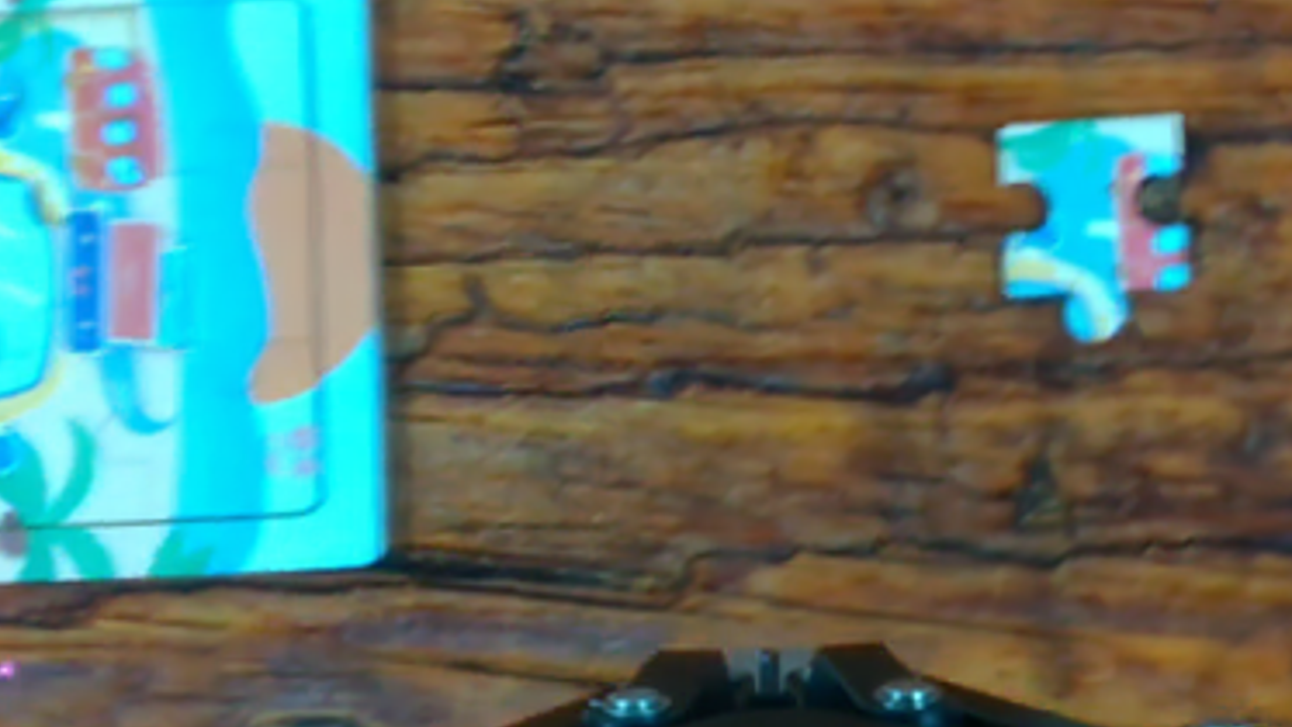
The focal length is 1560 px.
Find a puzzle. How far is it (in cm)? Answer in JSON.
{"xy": [1103, 250], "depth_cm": 36.9}
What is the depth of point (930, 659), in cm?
37.0
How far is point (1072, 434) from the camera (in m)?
0.370
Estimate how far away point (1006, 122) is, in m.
0.372
